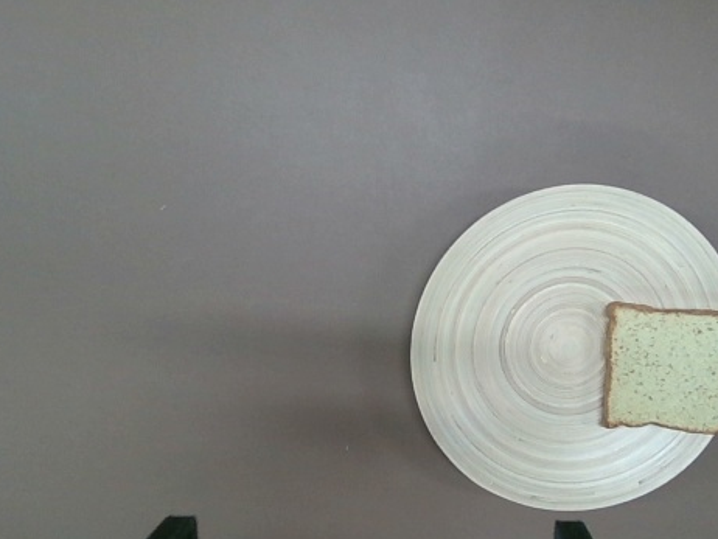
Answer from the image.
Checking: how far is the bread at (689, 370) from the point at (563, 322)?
11.6 cm

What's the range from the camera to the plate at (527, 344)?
54.5 cm

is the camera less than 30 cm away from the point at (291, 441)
no

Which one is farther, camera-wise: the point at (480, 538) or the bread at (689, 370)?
the point at (480, 538)

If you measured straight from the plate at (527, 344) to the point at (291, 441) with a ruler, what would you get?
24.2 cm

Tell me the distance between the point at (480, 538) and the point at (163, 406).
33.2 cm

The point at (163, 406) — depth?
57.7 cm

